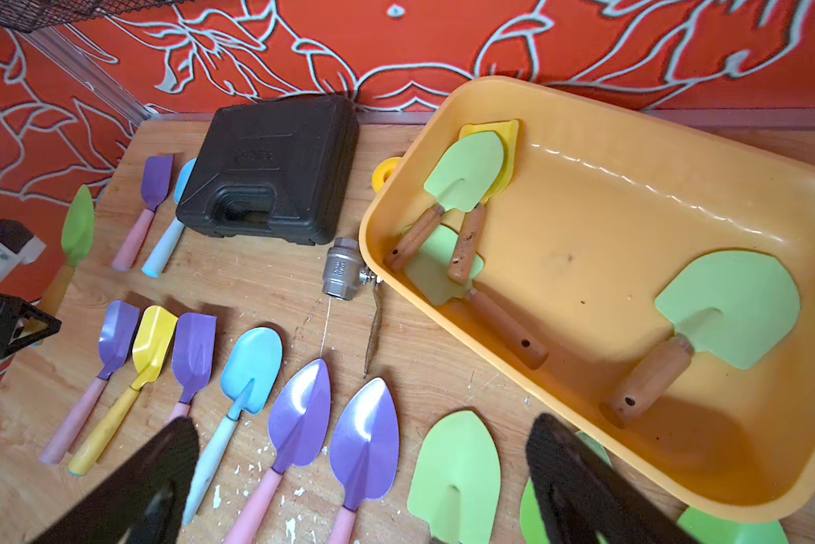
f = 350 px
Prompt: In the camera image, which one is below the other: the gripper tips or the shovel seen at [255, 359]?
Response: the gripper tips

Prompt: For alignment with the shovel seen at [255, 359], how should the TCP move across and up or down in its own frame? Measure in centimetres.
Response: left by 13.5 cm, down by 22.6 cm

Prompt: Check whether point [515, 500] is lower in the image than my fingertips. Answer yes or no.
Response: yes

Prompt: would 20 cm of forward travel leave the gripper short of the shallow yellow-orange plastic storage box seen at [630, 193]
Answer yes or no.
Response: yes

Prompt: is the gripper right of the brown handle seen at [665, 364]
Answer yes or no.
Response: no

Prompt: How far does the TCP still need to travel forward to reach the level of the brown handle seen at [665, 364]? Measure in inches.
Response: 5.8 in

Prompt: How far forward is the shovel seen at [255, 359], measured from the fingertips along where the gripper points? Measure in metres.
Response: 0.254 m

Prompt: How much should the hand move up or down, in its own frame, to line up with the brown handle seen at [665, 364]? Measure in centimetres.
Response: down by 12.2 cm

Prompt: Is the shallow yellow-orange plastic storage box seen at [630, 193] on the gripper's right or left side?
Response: right

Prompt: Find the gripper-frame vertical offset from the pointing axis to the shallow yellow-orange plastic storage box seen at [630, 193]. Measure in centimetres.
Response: down by 3.4 cm

